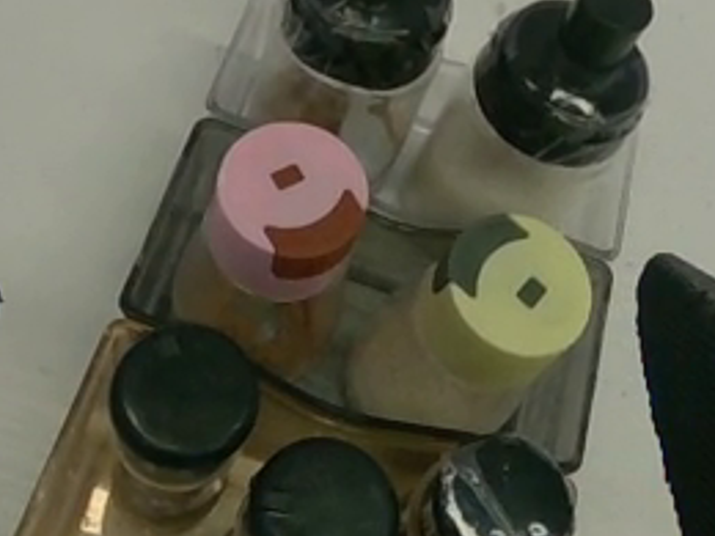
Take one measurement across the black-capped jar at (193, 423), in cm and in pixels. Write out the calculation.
Real size ~ 3.6 cm
Endpoints: (114, 423), (251, 423)
Size in pixels = 251 - 114 = 137 px
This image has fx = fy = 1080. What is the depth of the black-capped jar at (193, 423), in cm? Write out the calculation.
Depth = focal length * real size / size in pixels = 1080 * 3.6 / 137 = 28.4 cm
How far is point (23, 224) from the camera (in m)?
0.418
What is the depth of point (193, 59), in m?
0.472
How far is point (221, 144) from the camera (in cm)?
37.7
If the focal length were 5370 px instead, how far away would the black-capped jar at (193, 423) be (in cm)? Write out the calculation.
Depth = focal length * real size / size in pixels = 5370 * 3.6 / 137 = 141.1 cm
